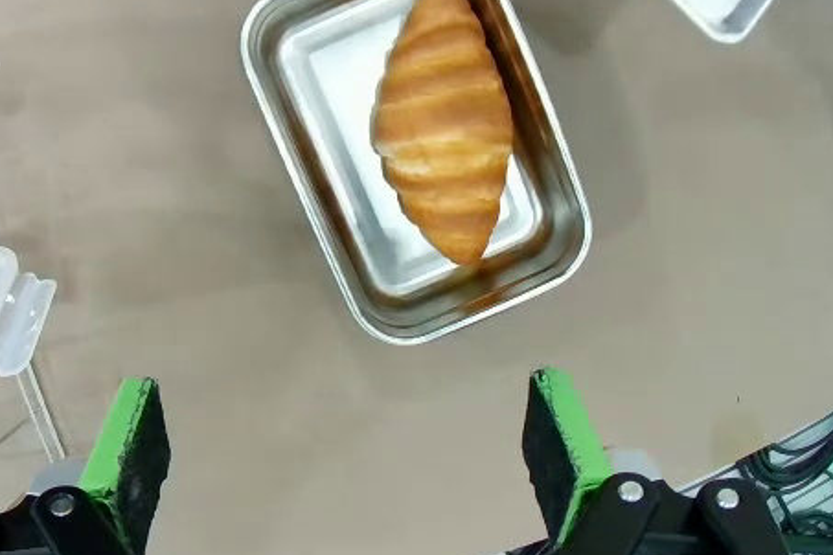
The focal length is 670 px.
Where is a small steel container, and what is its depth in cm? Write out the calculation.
Location: (317, 41)
Endpoints: (297, 188), (542, 83)
Apparent span = √((542 - 297)² + (188 - 83)²) = 267 px
Real span ≈ 13.0 cm
Distance from the camera = focal length × real span / apparent span = 670 × 13.0 / 267 = 32.6 cm
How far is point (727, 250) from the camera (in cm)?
36.7
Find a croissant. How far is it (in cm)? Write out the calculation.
Location: (444, 111)
Endpoints: (422, 234), (467, 0)
Apparent span = √((467 - 422)² + (234 - 0)²) = 238 px
Real span ≈ 12.4 cm
Distance from the camera = focal length × real span / apparent span = 670 × 12.4 / 238 = 34.9 cm
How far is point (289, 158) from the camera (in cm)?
29.9
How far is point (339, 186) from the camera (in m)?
0.366
